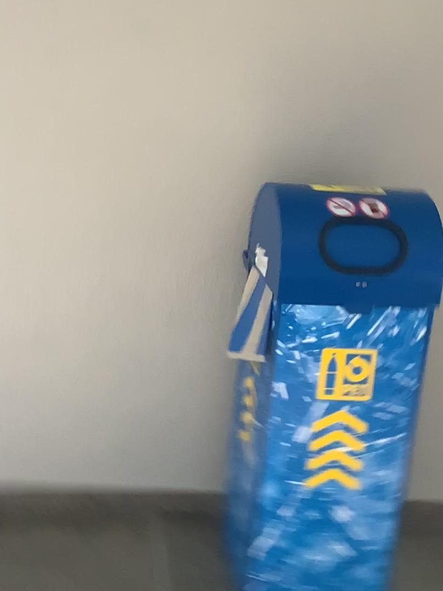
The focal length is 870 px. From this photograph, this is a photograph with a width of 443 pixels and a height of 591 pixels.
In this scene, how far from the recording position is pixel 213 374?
101 inches

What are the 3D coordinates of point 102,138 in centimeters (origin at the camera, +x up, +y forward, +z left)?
(42, 231, 32)

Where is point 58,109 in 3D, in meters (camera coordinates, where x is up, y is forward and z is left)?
(0.49, 2.27, 0.43)

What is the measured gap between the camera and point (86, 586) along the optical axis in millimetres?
2303

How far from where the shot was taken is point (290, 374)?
2.01m

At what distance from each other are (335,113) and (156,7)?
0.55m

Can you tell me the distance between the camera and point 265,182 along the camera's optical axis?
92.7 inches

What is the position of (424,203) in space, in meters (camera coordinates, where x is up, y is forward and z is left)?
(0.21, 2.06, -0.47)

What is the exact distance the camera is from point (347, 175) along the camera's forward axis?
242 centimetres

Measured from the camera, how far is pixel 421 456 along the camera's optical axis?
106 inches

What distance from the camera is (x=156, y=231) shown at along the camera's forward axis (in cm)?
240

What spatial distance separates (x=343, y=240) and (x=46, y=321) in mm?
922

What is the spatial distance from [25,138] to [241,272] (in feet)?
2.28

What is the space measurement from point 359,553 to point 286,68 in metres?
1.26

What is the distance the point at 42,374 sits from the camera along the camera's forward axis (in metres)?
2.49

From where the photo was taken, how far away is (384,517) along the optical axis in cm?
216
